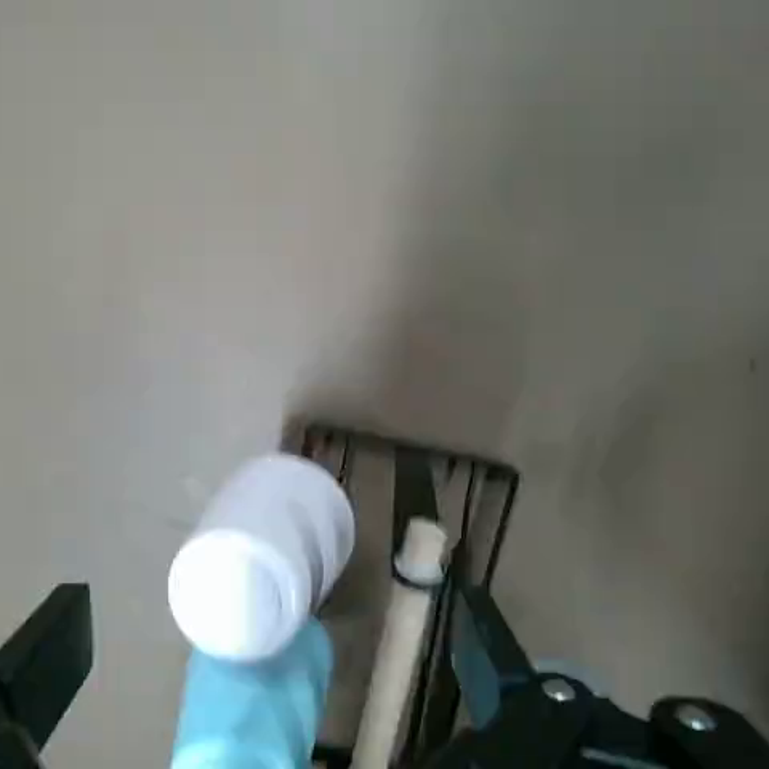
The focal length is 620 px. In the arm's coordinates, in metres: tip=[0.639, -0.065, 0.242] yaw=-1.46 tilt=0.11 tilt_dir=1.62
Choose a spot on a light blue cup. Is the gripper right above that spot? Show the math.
Light blue cup: pixel (252, 713)
Going straight down, the gripper lands at: (345, 428)
Error right in the picture: about -0.029 m
Error up in the picture: about -0.097 m
Picture right, in the arm's axes = (cos(yaw), sin(yaw)) = (cos(-1.46), sin(-1.46)) = (0.111, -0.994)
Picture up, in the arm's axes = (-sin(yaw), cos(yaw)) = (0.994, 0.111)
Move = error right * picture right + error up * picture up = -0.029 * (0.111, -0.994) + (-0.097) * (0.994, 0.111) = (-0.100, 0.018) m
New position = tip + move = (0.639, -0.065) + (-0.100, 0.018) = (0.539, -0.047) m
Length of the move = sqrt((-0.100)^2 + 0.018^2) = 0.102 m
Lined up (within 0.02 m)? 0.102 >= 0.02, so no
